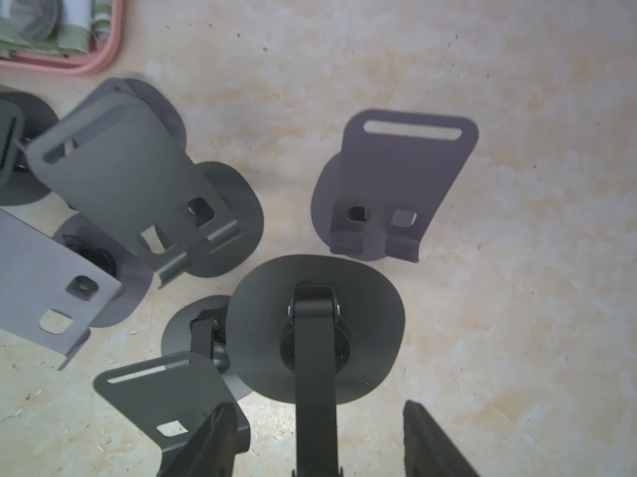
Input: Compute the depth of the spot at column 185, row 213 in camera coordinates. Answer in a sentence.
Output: The spot at column 185, row 213 has a depth from the camera of 15.9 cm.
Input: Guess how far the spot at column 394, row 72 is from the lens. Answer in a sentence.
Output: As far as I can tell, the spot at column 394, row 72 is 23.4 cm from the camera.
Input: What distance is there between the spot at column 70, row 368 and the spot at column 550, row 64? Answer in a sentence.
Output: Going straight from the spot at column 70, row 368 to the spot at column 550, row 64 covers 45.8 cm.
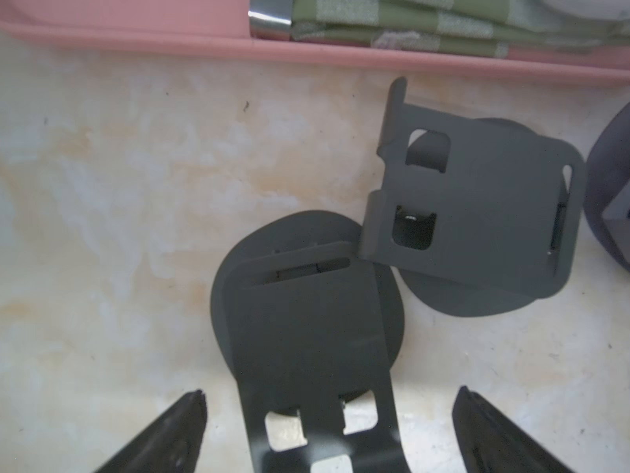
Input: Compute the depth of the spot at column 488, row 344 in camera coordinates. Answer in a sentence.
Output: The spot at column 488, row 344 has a depth from the camera of 11.5 cm.
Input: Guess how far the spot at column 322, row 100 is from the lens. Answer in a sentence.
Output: As far as I can tell, the spot at column 322, row 100 is 11.9 cm from the camera.
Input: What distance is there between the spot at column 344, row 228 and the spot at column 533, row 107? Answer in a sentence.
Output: Going straight from the spot at column 344, row 228 to the spot at column 533, row 107 covers 9.9 cm.
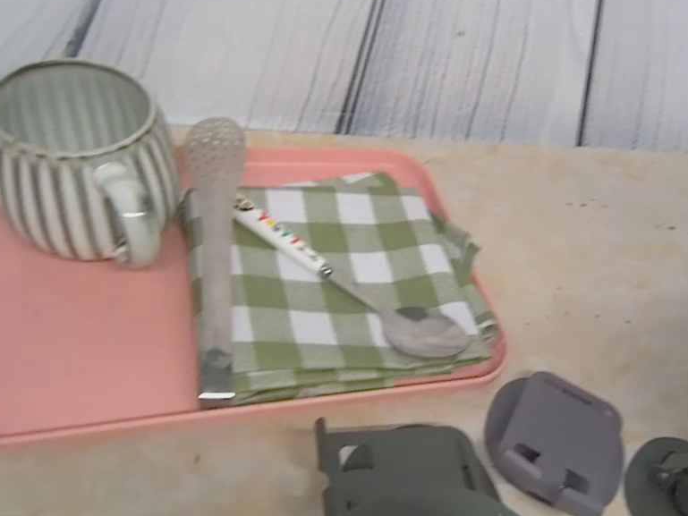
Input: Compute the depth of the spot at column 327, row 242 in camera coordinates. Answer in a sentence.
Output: The spot at column 327, row 242 has a depth from the camera of 39.6 cm.
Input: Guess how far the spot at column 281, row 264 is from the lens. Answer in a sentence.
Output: As far as I can tell, the spot at column 281, row 264 is 37.3 cm from the camera.
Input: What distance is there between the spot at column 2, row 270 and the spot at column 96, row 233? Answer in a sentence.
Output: Going straight from the spot at column 2, row 270 to the spot at column 96, row 233 covers 6.3 cm.
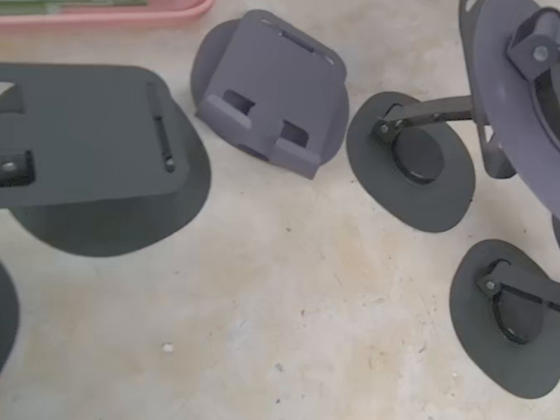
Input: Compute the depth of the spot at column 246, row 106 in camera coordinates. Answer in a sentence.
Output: The spot at column 246, row 106 has a depth from the camera of 27.2 cm.
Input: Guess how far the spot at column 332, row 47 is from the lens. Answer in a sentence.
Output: As far as I can tell, the spot at column 332, row 47 is 32.8 cm from the camera.
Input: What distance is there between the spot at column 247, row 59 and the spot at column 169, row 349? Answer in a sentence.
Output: Going straight from the spot at column 247, row 59 to the spot at column 169, row 349 covers 13.3 cm.
